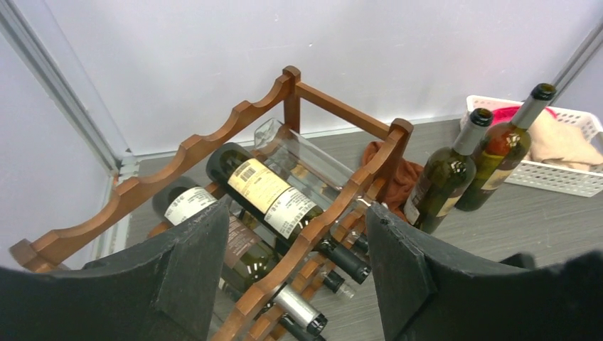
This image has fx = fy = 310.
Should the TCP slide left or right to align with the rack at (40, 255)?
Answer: Left.
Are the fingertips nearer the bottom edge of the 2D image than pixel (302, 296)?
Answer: No.
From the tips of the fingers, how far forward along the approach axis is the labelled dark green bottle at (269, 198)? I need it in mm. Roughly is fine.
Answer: 171 millimetres.
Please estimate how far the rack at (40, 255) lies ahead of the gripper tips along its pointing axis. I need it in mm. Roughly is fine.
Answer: 52 millimetres.
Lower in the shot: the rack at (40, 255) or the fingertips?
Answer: The rack at (40, 255).
